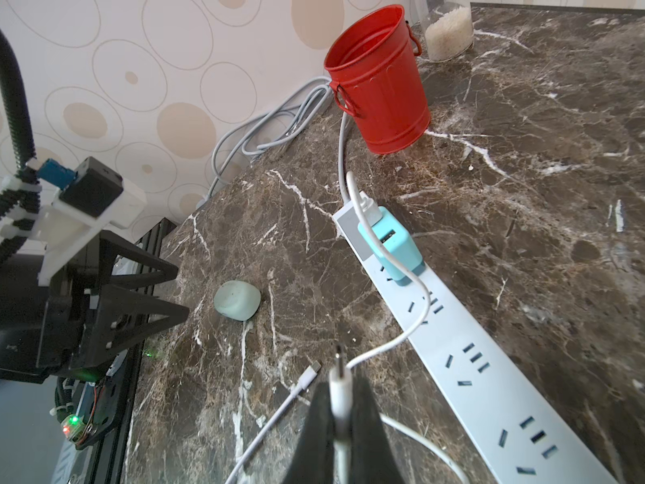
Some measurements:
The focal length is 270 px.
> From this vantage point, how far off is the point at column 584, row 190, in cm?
About 19.7 centimeters from the camera.
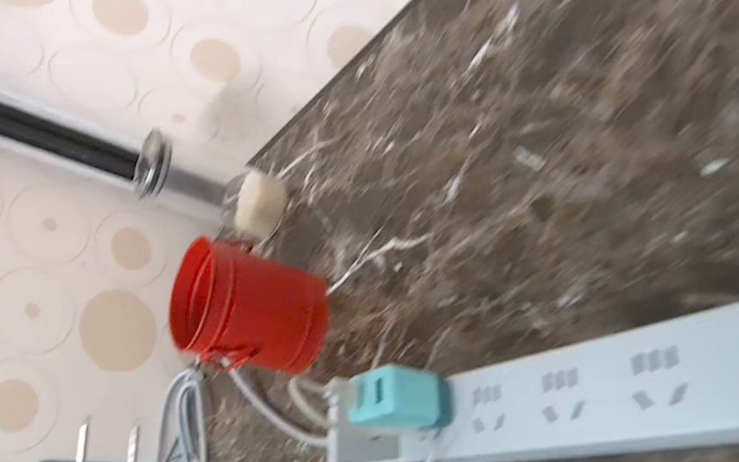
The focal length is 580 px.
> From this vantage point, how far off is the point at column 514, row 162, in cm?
About 39.9 centimeters from the camera.
